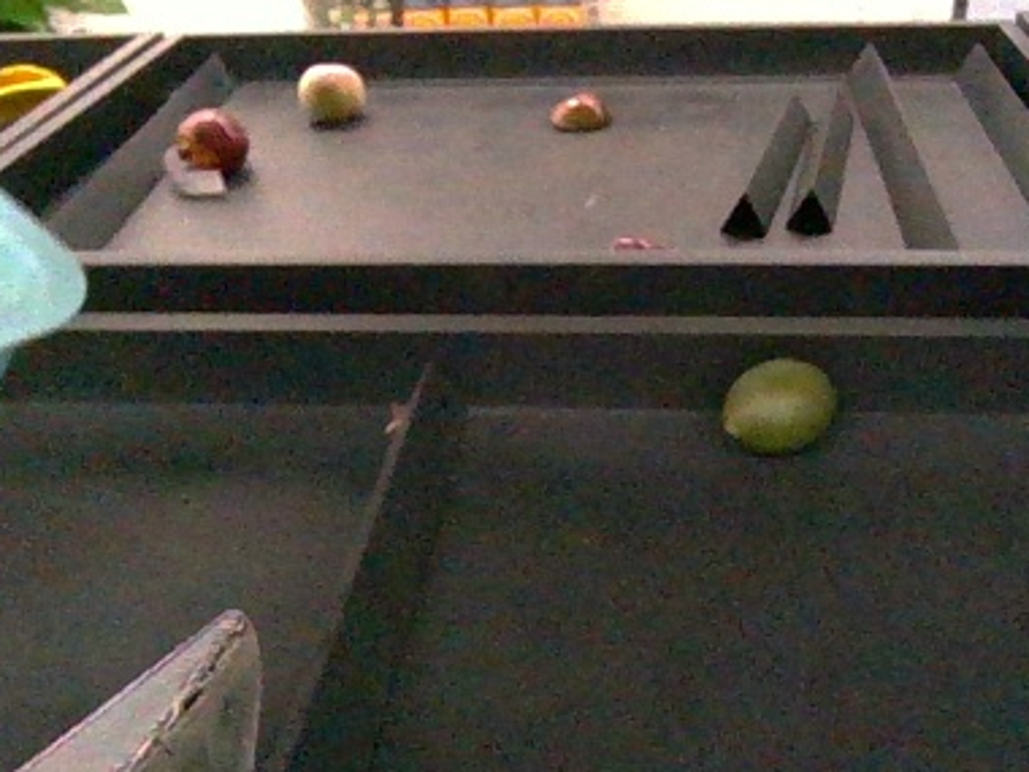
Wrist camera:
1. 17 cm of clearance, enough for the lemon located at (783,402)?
yep
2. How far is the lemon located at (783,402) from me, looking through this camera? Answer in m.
It's 0.779 m away.
